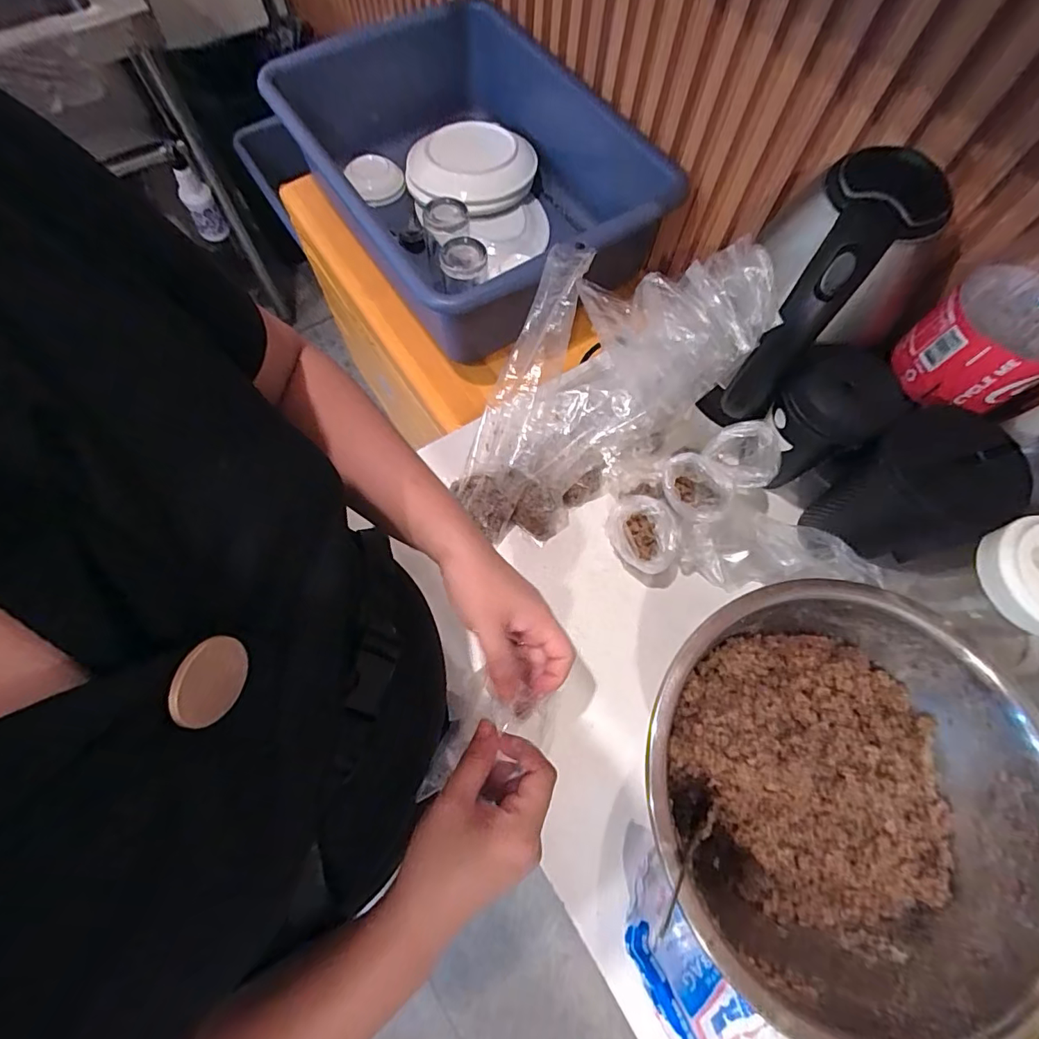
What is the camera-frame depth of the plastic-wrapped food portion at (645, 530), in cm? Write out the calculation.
Edge pixels: (643, 495), (643, 575)
Real size across the line of sight ≈ 7.6 cm
Apparent size = 575 − 495 = 80 px
Focal length ≈ 490 px
Depth = focal length × real size / apparent size = 490 × 7.6 / 80 = 46.5 cm
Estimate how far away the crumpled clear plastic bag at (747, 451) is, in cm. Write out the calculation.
Edge pixels: (724, 427), (775, 477)
Real size across the line of sight ≈ 6.3 cm
Apparent size = √((775 − 724)² + (477 − 427)²) = 71 px
Depth = focal length × real size / apparent size = 490 × 6.3 / 71 = 43.5 cm
